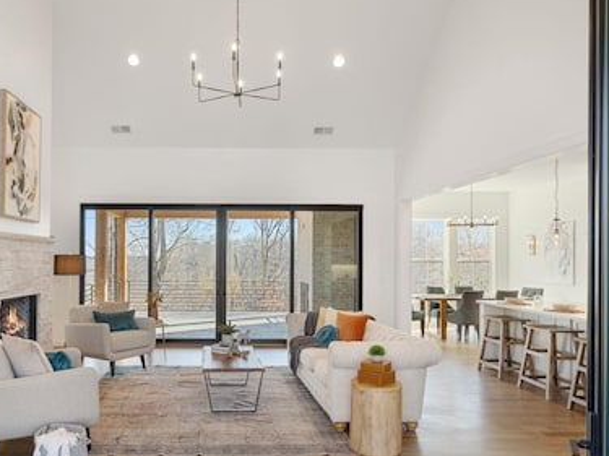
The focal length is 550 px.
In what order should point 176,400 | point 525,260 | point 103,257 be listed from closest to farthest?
point 176,400 → point 103,257 → point 525,260

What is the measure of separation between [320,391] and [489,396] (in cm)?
198

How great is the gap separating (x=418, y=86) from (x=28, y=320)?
5.86 meters

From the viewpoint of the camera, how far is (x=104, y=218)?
8.37 meters

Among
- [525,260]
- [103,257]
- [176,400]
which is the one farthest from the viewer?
[525,260]

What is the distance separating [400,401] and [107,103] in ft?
19.4

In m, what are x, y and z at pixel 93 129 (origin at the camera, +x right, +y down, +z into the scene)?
(-3.15, -1.48, 7.96)

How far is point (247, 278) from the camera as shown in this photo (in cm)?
873

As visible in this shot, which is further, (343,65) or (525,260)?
(525,260)

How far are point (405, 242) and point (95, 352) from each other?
193 inches

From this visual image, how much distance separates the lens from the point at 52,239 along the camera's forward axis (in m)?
5.67

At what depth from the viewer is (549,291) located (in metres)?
10.5

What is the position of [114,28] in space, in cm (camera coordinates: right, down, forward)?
(-240, -252, 682)

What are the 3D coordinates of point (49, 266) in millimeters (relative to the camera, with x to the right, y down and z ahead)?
(-2737, 413, 5599)

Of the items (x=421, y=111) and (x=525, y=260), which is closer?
(x=421, y=111)

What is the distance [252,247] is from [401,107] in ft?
9.89

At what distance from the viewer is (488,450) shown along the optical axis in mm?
4140

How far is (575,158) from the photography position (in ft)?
23.0

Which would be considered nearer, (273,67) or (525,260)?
(273,67)

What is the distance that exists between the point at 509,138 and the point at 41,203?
4.56 metres

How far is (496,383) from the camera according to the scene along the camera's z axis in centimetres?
644

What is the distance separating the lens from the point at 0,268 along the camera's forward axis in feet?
14.5

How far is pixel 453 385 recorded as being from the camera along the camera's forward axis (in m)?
6.27
